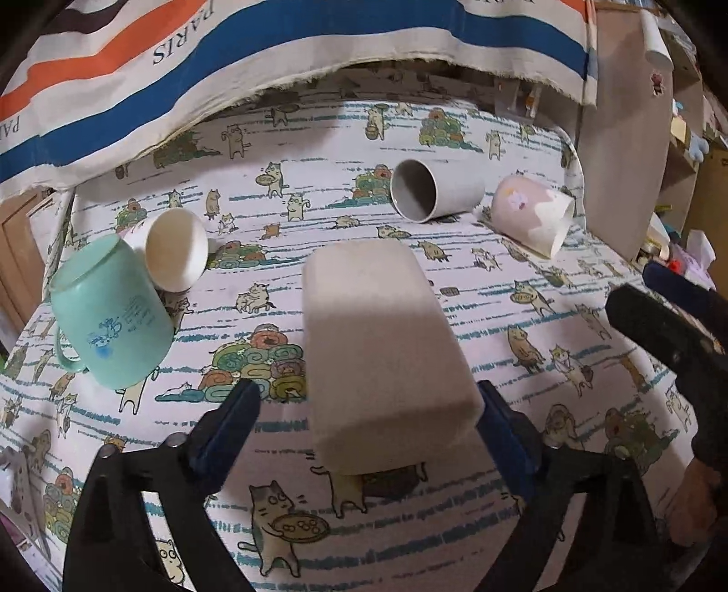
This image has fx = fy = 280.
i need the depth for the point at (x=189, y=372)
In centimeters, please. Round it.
Looks like 16 centimeters.
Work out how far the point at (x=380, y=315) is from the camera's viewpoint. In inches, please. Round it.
I'd say 4 inches.
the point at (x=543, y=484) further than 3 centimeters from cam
yes
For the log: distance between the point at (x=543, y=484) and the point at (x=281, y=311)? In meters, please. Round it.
That's roughly 0.20 meters.
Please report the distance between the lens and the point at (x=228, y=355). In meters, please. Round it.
Roughly 0.18 meters from the viewpoint.
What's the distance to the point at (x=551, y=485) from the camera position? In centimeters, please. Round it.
Approximately 5 centimeters.
